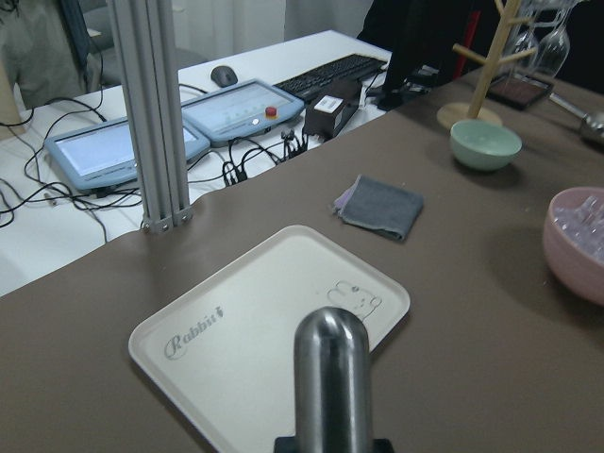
Range to pixel (x=37, y=339)? Roughly is fine. Spell it out. -> Five hundred millimetres
i need the depth for pixel (x=171, y=237)
Roughly is fine. Spell it out. -> Six hundred forty-three millimetres
For this photo, is pixel (x=394, y=383) or pixel (x=532, y=122) closer to the camera? -> Pixel (x=394, y=383)
From pixel (x=532, y=122), how far is pixel (x=478, y=275)? Roughly is fine. Spell it out. -> Five hundred ninety-eight millimetres
Please give distance of pixel (x=394, y=383) from pixel (x=159, y=30). Roughly is fine. Spell it out. -> Four hundred seventy-eight millimetres
hey which is further back, pixel (x=432, y=278) or pixel (x=159, y=30) -> Pixel (x=432, y=278)
320 millimetres: is pixel (x=478, y=275) farther than that from the camera? True or false? -> True
